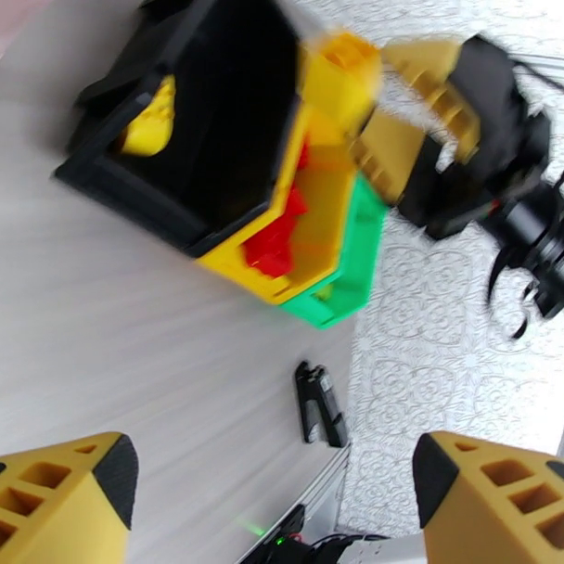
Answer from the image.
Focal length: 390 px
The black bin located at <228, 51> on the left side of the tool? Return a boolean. true
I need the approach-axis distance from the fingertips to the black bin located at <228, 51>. about 10.8 inches
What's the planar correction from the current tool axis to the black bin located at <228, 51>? left: 1.1 inches / up: 4.6 inches
